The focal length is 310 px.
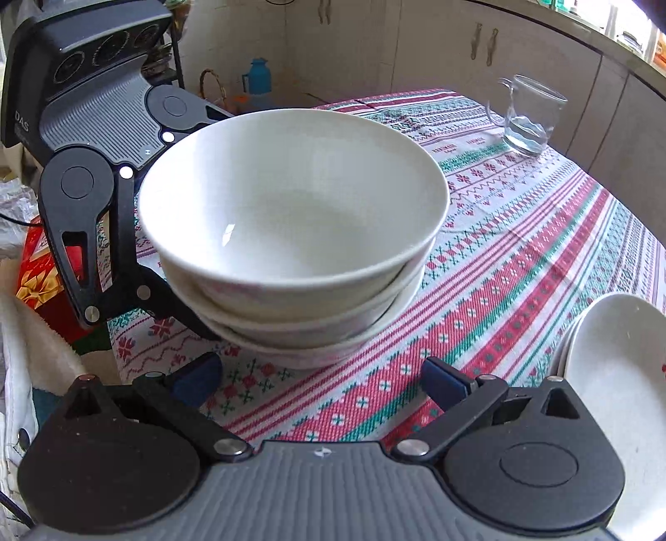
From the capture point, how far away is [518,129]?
30.7 cm

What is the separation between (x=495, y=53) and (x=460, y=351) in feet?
3.34

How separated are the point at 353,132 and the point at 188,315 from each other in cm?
12.3

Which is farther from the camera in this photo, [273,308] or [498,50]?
[498,50]

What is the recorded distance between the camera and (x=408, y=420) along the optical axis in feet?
0.45

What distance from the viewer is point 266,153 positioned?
5.55 inches

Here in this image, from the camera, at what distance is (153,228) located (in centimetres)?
8.2

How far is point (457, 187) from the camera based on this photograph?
0.843 ft

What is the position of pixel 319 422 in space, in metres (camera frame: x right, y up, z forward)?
(-0.001, -0.064, 0.137)

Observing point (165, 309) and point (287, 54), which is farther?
point (287, 54)

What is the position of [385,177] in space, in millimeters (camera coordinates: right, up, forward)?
(28, 49, 132)

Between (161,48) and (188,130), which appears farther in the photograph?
(161,48)

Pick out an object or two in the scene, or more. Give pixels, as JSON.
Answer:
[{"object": "red box", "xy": [38, 271]}]

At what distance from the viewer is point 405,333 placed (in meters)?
0.17

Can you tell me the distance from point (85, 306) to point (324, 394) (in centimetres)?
11.8

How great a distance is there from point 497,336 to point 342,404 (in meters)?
0.10

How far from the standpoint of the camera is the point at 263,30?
1.26 m

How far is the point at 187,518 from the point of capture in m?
0.03
